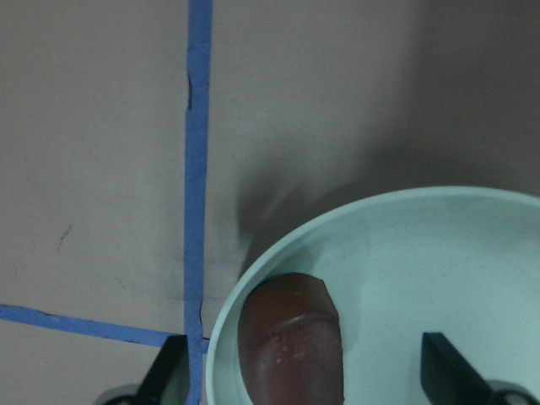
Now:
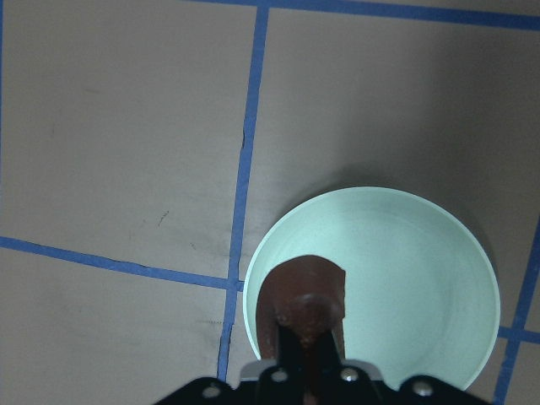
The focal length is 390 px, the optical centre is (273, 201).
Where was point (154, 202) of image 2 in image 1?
[46, 212]
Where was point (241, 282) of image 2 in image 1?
[207, 340]
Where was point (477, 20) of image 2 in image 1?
out of view
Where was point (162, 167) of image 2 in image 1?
[48, 149]
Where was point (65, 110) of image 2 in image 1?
out of view
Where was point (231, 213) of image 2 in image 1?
[180, 227]
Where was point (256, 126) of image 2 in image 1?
[213, 64]
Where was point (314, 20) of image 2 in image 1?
out of view
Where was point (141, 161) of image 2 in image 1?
[11, 139]
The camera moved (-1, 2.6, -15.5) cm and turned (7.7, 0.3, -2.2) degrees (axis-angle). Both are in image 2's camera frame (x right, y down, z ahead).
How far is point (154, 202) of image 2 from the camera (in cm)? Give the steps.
In image 1: (46, 212)
Lens distortion: small
Without the rotation = (46, 212) rotated by (-7.7, -0.3, 2.2) degrees = (39, 256)
Parallax in x = 39 - 154 = -115 px
Pixels from centre = 39 - 273 = -234 px
Depth = (focal length × move right - pixels from centre × move ahead) / parallax = (390 × (-1) - (-234) × (-15.5)) / (-115) = (-390 - 3627) / (-115) = -4017 / (-115) = 34.9 cm
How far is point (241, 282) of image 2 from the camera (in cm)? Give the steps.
In image 1: (207, 340)
Lens distortion: small
Without the rotation = (207, 340) rotated by (-7.7, -0.3, 2.2) degrees = (194, 400)
Parallax in y = 400 - 282 = 118 px
Pixels from centre = 400 - 201 = 199 px
Depth = (focal length × move down - pixels from centre × move ahead) / parallax = (390 × 2.6 - 199 × (-15.5)) / 118 = (1014 - (-3084.5)) / 118 = 4098.5 / 118 = 34.7 cm
